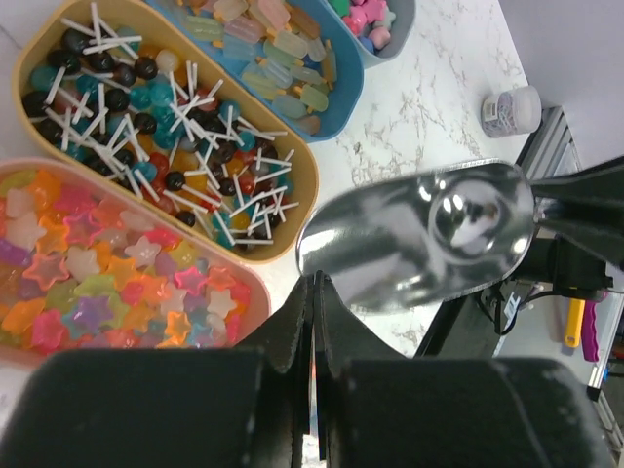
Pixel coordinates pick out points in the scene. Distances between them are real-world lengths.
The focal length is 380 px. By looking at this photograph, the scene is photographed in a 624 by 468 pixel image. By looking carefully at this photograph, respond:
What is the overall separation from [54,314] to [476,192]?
0.766 ft

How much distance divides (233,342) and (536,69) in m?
0.67

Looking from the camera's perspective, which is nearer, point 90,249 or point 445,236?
point 445,236

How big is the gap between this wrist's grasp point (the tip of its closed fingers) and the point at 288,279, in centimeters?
18.9

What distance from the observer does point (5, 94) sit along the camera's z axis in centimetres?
21.4

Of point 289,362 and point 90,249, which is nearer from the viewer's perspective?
point 289,362

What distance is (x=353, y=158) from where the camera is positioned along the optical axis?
37.6cm

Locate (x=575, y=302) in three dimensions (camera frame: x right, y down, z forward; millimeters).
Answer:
(457, 119, 670)

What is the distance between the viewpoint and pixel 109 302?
0.756ft

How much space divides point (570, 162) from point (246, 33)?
26.35 inches

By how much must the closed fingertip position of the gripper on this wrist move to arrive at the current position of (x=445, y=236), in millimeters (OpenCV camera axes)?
(59, -18, 24)

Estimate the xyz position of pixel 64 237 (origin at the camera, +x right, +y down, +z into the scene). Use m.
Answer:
(-0.145, 0.001, 0.217)

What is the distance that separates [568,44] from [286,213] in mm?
571

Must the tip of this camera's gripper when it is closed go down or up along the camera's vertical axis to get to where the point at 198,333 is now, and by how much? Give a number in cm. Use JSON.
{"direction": "down", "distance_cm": 5.0}

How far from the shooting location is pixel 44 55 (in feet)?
0.69

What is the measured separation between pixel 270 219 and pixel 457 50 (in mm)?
351

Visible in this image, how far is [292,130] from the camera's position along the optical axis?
279 millimetres

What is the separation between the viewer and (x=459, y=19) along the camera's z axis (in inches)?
18.66

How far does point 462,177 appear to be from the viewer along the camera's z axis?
0.558ft

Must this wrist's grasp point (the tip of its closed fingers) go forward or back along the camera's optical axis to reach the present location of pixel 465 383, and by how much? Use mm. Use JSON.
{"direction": "back", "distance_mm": 117}

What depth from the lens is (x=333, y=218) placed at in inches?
6.02

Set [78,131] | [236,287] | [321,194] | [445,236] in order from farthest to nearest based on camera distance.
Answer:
[321,194]
[236,287]
[78,131]
[445,236]

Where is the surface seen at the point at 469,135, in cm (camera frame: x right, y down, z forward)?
(19.9, -13.2, 49.8)

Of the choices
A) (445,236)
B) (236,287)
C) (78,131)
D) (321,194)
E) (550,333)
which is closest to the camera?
(445,236)

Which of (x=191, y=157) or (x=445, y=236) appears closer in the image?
(x=445, y=236)

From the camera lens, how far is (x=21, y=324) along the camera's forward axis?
0.661 feet

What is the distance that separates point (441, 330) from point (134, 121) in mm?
415
